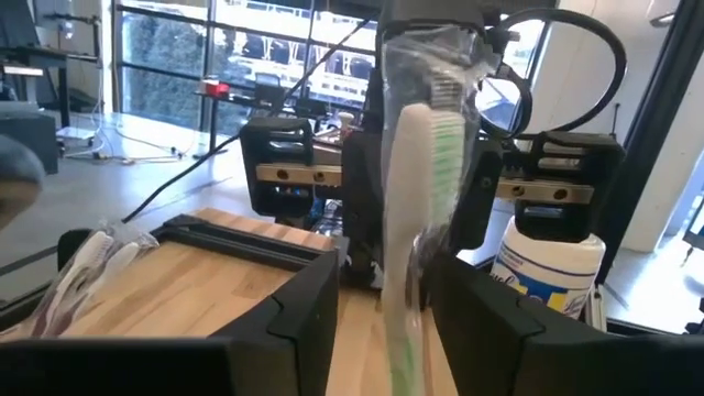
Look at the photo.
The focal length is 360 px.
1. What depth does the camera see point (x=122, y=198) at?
~2794 millimeters
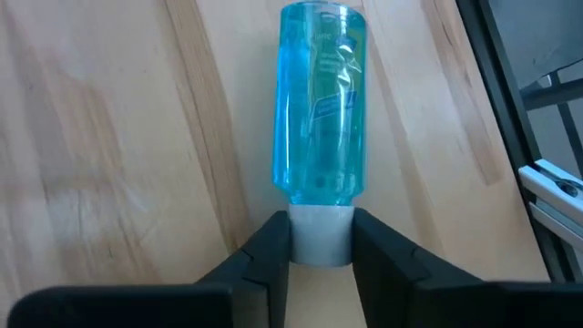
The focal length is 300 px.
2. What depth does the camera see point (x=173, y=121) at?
~92 millimeters
